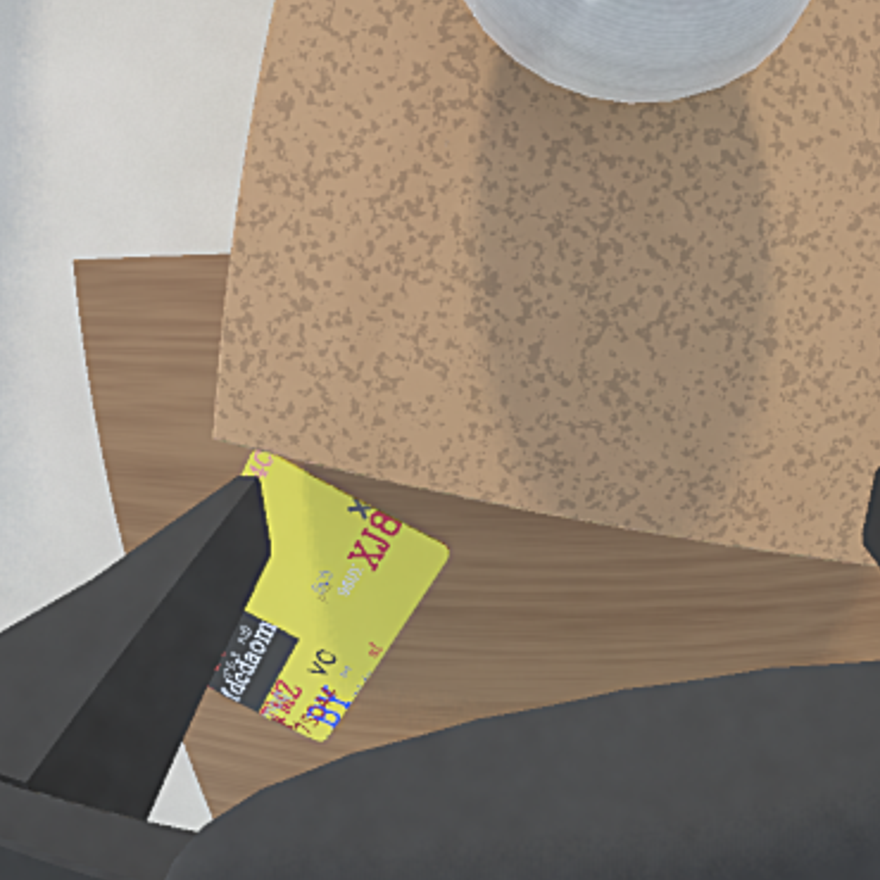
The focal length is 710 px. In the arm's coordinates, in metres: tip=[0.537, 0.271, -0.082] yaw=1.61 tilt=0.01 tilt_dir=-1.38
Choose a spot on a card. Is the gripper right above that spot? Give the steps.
Card: pixel (322, 600)
Going straight down, the gripper lands at: (573, 483)
Gap right in the picture ≈ -0.059 m
Gap up in the picture ≈ -0.059 m
Picture right, in the arm's axes = (cos(yaw), sin(yaw)) = (cos(1.61), sin(1.61)) = (-0.039, 0.999)
Picture up, in the arm's axes = (-sin(yaw), cos(yaw)) = (-0.999, -0.039)
Move = gap right · picture right + gap up · picture up = -0.059 · (-0.039, 0.999) + (-0.059) · (-0.999, -0.039) = (0.061, -0.057) m
Target = tip + move = (0.537, 0.271) + (0.061, -0.057) = (0.598, 0.214) m
Length of the move = √(0.061² + (-0.057)²) = 0.083 m
Lined up (within 0.02 m)? 0.083 ≥ 0.02, so no
